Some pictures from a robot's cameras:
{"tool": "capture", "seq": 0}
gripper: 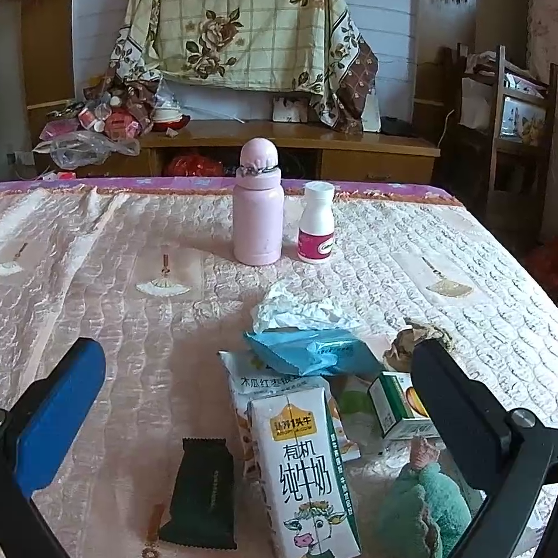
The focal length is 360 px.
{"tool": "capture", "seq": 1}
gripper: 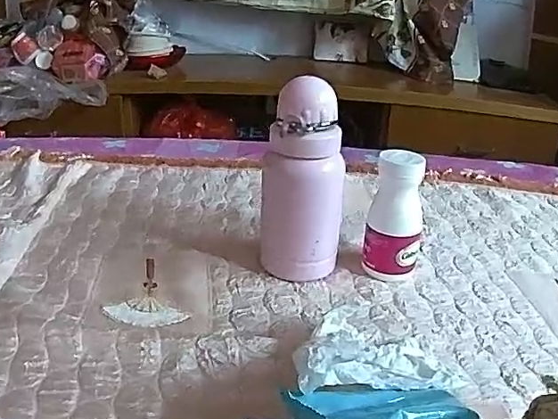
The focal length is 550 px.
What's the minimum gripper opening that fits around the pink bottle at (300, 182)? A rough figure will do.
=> roughly 7 centimeters
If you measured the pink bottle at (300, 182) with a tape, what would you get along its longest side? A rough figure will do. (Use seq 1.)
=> I'd put the pink bottle at (300, 182) at 17 centimeters.
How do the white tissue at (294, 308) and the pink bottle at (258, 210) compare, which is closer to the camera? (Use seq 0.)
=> Going with the white tissue.
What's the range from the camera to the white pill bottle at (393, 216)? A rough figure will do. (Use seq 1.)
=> Depth: 44 centimeters.
